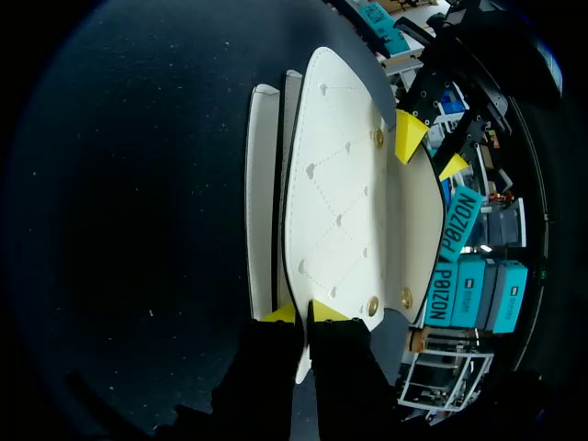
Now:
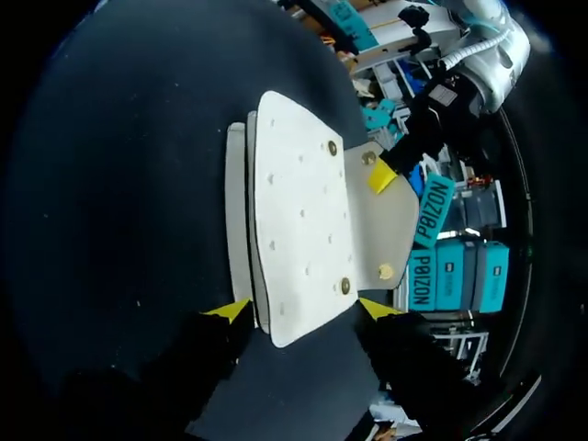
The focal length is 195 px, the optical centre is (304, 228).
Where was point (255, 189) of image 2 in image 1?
moved
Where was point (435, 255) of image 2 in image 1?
[456, 270]
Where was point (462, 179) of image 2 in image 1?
[484, 194]
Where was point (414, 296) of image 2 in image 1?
[431, 310]
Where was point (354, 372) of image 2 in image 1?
hidden
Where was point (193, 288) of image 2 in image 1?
[228, 297]
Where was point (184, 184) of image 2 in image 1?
[228, 154]
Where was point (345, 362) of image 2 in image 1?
hidden
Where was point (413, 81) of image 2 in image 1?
hidden
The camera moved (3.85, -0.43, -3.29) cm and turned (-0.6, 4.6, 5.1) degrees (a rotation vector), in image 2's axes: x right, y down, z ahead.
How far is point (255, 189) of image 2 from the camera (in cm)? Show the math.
Match in image 1: it moved, so can't triangulate
Depth ≈ 11.4 cm
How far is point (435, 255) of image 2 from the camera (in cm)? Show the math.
Match in image 1: (456, 270)
Lens distortion: too large to triangulate
Depth ≈ 80.6 cm
